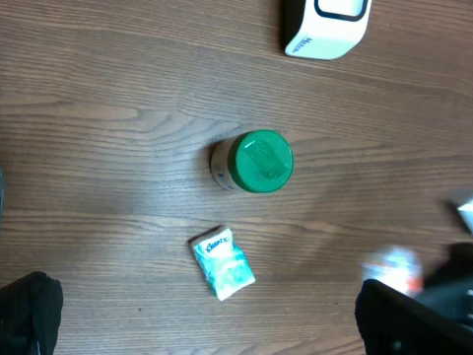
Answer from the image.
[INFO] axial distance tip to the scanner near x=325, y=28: 34.5 cm
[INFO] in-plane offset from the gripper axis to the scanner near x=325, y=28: right 14.2 cm, then up 6.6 cm
